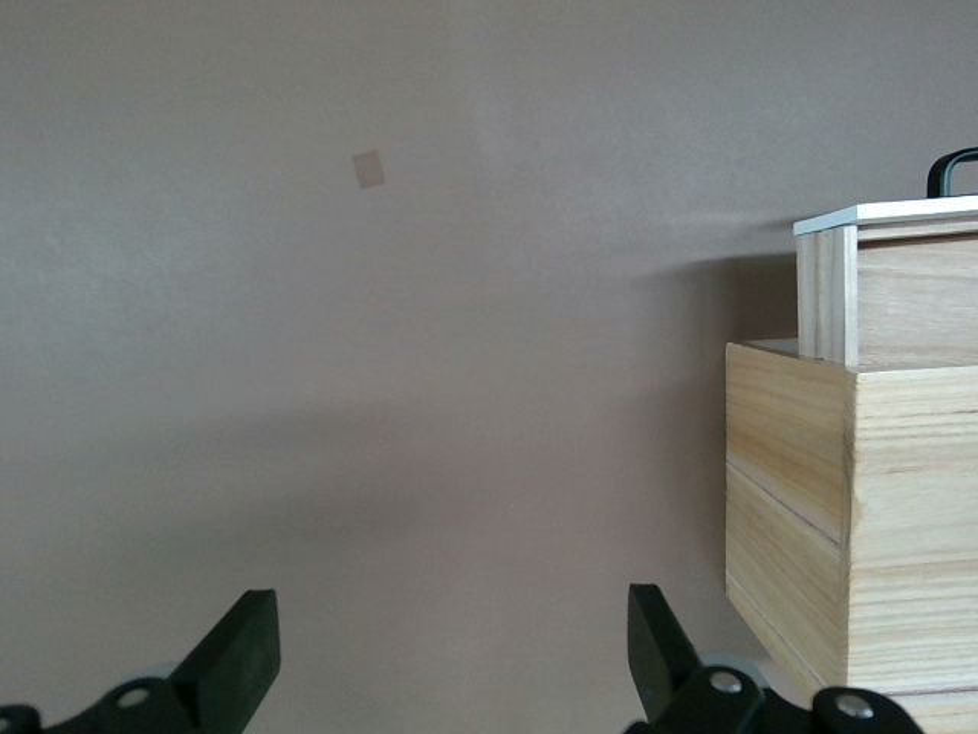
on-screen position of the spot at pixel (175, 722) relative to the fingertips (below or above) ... below
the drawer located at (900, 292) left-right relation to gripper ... right
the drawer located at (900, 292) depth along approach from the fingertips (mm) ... 271
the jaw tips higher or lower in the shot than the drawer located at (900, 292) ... lower
